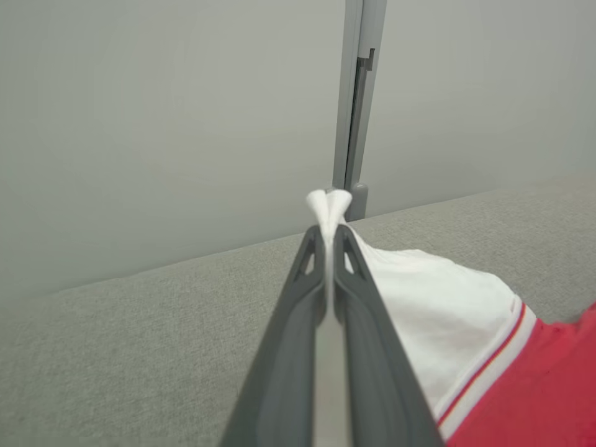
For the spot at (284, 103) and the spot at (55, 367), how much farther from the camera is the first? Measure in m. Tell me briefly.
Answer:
Roughly 0.27 m farther from the camera.
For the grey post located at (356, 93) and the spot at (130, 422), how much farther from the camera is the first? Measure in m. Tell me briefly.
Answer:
Roughly 0.35 m farther from the camera.
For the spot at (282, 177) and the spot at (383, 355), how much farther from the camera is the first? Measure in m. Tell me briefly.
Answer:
Roughly 0.52 m farther from the camera.
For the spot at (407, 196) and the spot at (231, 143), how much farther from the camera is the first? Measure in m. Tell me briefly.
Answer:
Roughly 0.20 m farther from the camera.
